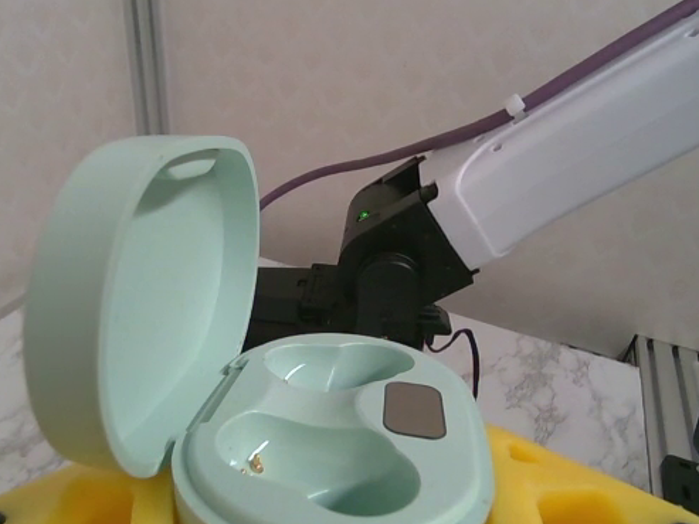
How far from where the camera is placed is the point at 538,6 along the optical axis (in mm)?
602

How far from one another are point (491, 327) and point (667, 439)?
225 mm

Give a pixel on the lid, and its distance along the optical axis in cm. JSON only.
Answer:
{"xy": [142, 305], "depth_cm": 7.4}

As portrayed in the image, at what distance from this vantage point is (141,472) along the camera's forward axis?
60mm

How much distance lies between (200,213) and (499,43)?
2.033 feet

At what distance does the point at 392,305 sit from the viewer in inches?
11.56

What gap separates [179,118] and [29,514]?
2.733 feet

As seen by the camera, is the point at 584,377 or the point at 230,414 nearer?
the point at 230,414

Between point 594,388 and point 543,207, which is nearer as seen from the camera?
point 543,207

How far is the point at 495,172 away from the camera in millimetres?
275

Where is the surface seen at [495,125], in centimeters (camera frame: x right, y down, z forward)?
(7.5, -7.0, 28.9)

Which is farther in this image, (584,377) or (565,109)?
(584,377)

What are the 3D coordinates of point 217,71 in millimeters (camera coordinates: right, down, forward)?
(-182, -262, 768)

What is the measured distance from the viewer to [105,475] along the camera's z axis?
0.067 m

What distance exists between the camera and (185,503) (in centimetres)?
5.7

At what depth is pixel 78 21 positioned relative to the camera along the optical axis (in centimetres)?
66.6

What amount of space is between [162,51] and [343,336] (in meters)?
0.786

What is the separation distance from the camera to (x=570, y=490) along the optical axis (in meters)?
0.066

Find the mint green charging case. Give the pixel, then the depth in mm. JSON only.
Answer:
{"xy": [333, 489], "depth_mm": 67}
